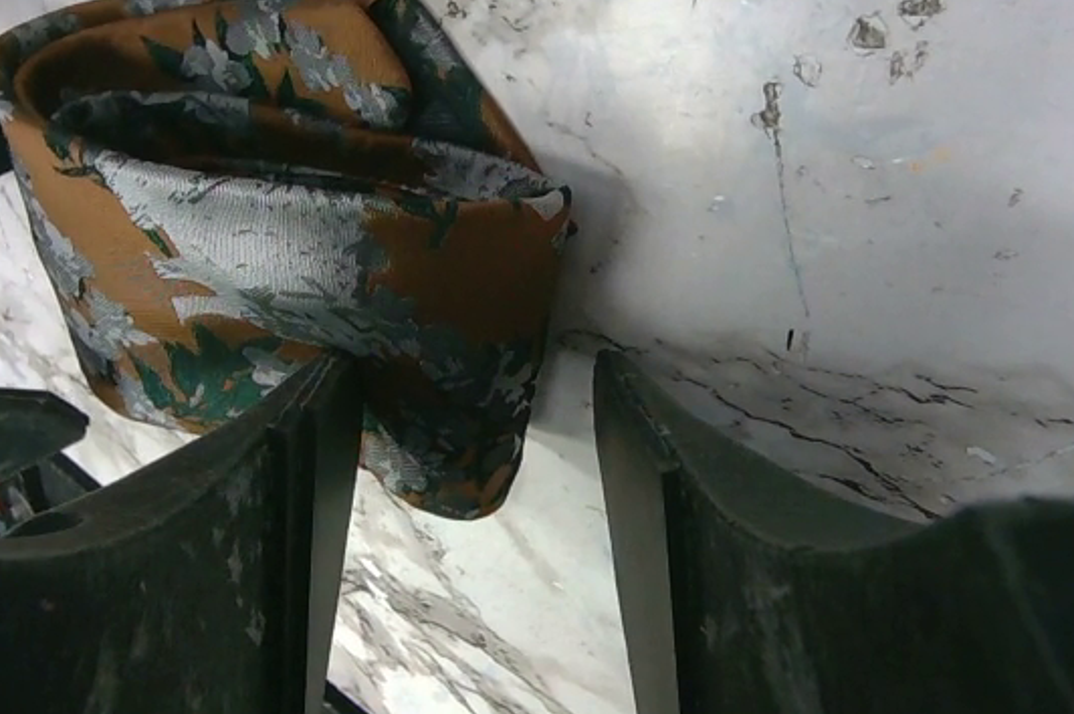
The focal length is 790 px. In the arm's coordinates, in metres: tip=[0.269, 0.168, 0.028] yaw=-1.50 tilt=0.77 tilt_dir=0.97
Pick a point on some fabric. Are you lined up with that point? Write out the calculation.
Fabric: pixel (330, 170)
Spot straight below the gripper: (474, 369)
Gap right in the picture ≈ -0.032 m
Gap up in the picture ≈ 0.033 m
Picture right, in the arm's axes = (cos(yaw), sin(yaw)) = (cos(-1.50), sin(-1.50)) = (0.071, -0.997)
Picture up, in the arm's axes = (-sin(yaw), cos(yaw)) = (0.997, 0.071)
Move = gap right * picture right + gap up * picture up = -0.032 * (0.071, -0.997) + 0.033 * (0.997, 0.071) = (0.031, 0.034) m
New position = tip + move = (0.269, 0.168) + (0.031, 0.034) = (0.300, 0.202) m
Distance to move = sqrt(0.031^2 + 0.034^2) = 0.046 m
Lined up (within 0.02 m)? 0.046 >= 0.02, so no
